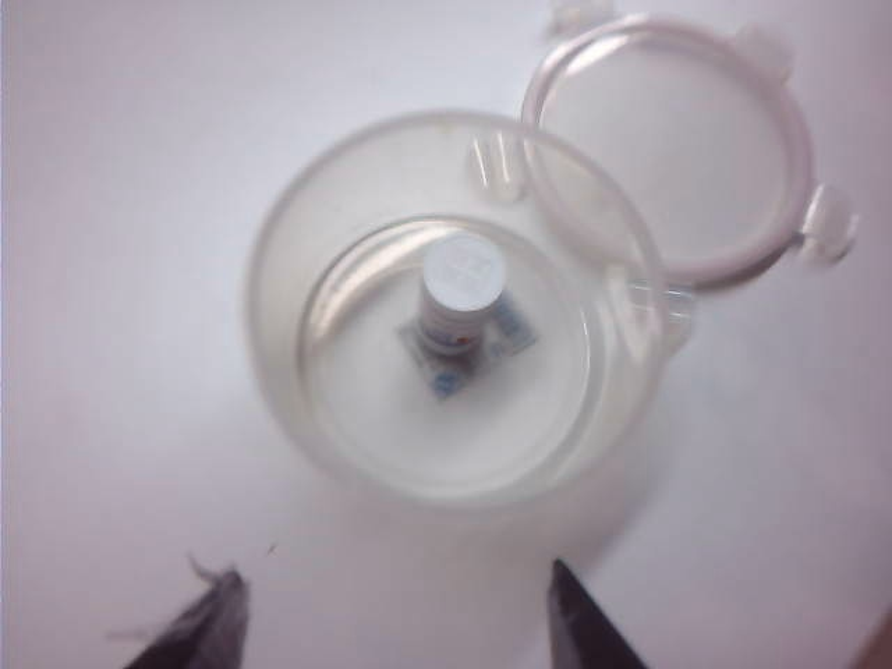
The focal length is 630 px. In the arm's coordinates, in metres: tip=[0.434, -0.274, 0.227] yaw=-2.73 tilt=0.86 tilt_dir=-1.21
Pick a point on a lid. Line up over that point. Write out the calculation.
Lid: at (683, 110)
Spot straight below the gripper: (401, 576)
Gap right in the picture ≈ 0.139 m
Gap up in the picture ≈ 0.241 m
Picture right, in the arm's axes = (cos(yaw), sin(yaw)) = (cos(-2.73), sin(-2.73)) = (-0.916, -0.400)
Picture up, in the arm's axes = (-sin(yaw), cos(yaw)) = (0.400, -0.916)
Move = gap right × picture right + gap up × picture up = 0.139 × (-0.916, -0.400) + 0.241 × (0.400, -0.916) = (-0.031, -0.276) m
New position = tip + move = (0.434, -0.274) + (-0.031, -0.276) = (0.403, -0.550) m
Length of the move = √((-0.031)² + (-0.276)²) = 0.278 m
Lined up before the move (within 0.02 m)? 0.278 ≥ 0.02, so no
